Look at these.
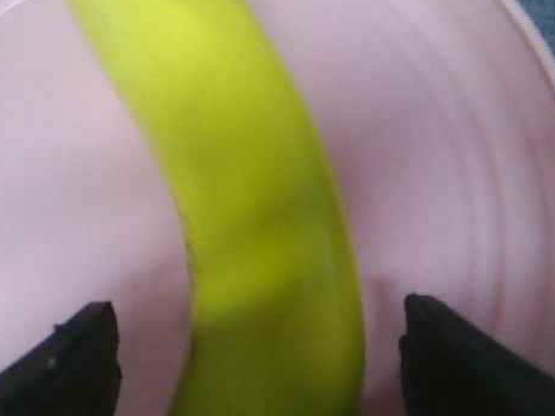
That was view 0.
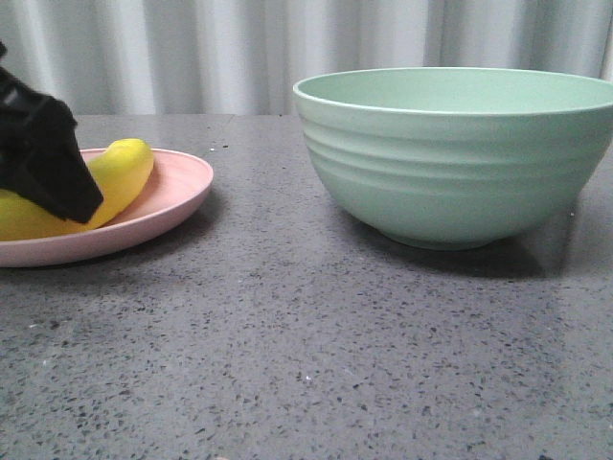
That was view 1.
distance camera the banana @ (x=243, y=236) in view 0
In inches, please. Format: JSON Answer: {"value_in": 5.6}
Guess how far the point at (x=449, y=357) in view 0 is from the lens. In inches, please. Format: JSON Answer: {"value_in": 3.7}
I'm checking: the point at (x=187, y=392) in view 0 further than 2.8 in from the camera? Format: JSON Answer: {"value": true}
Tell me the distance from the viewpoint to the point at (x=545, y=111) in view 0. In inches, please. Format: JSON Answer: {"value_in": 5.9}
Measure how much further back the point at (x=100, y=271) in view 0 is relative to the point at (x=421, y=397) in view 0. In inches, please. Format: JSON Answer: {"value_in": 1.8}
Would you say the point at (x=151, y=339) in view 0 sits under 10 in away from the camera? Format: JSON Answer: {"value": true}
